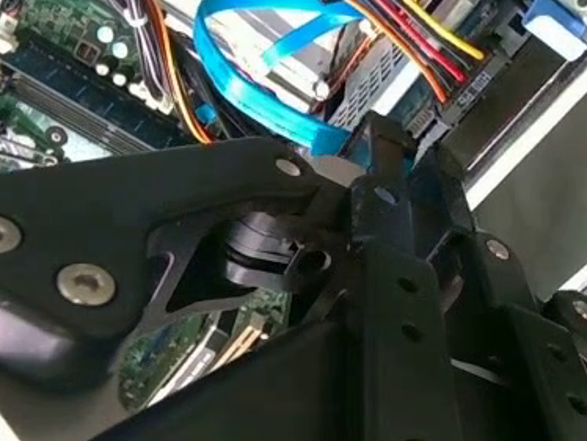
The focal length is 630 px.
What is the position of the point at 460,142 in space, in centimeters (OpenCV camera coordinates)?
(4.9, -2.3, 18.0)

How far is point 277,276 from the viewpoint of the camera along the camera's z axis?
11.6 centimetres

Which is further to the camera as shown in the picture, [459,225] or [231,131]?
[231,131]

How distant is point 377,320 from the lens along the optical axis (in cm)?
8.1

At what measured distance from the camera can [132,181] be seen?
3.66 inches

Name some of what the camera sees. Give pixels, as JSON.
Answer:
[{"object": "blue data cable", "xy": [306, 32]}]

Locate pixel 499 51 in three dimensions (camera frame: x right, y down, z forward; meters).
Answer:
(0.056, -0.046, 0.163)

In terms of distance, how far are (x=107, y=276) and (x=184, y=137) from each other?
0.262 metres

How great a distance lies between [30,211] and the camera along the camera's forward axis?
80mm

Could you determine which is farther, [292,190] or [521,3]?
[521,3]

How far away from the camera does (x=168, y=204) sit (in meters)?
0.092

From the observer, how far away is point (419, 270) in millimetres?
96

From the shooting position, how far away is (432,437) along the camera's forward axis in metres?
0.068

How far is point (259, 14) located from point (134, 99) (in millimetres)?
76

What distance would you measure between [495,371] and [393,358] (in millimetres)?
26

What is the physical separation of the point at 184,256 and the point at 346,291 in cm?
2.6

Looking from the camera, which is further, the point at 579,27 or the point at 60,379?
the point at 579,27

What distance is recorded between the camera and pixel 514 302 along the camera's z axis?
10.8 centimetres
